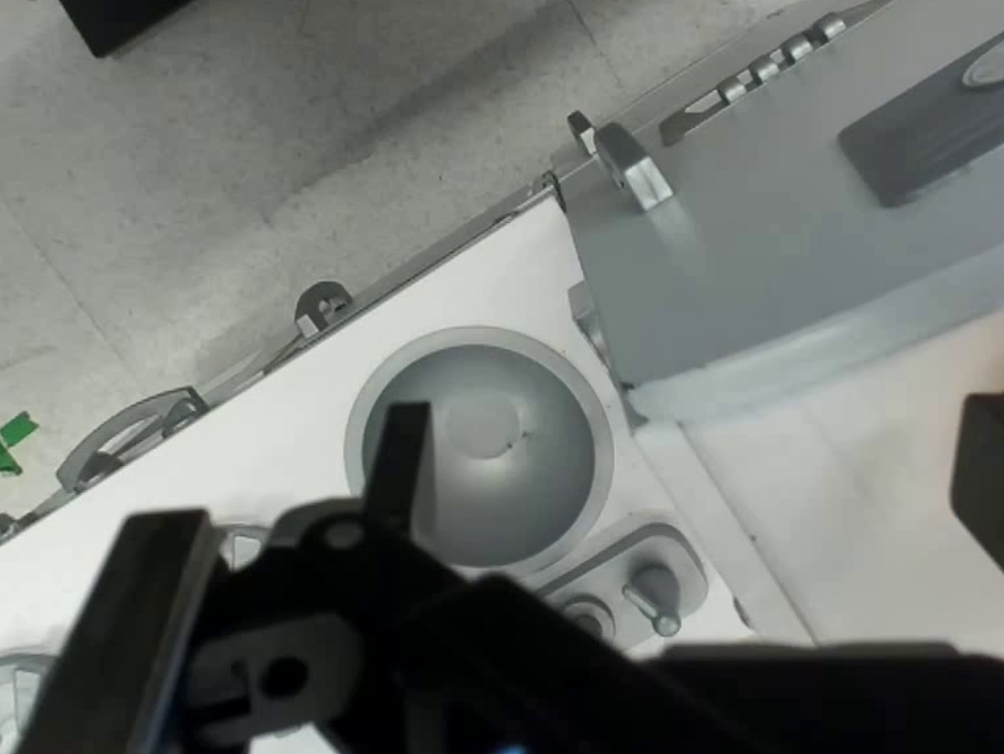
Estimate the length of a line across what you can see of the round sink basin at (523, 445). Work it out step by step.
Physical size ≈ 16.7 cm
Edge pixels: (382, 364), (589, 527)
Size in pixels = √((589 − 382)² + (527 − 364)²) = 263 px
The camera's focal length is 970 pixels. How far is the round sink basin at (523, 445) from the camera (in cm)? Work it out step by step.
Distance = focal length × physical size ÷ size in pixels = 970 × 16.7 ÷ 263 = 61.6 cm
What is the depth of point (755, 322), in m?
0.174
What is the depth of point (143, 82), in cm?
100.4
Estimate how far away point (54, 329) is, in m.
1.063
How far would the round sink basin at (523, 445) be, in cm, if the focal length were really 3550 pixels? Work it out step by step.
Distance = focal length × physical size ÷ size in pixels = 3550 × 16.7 ÷ 263 = 225.4 cm
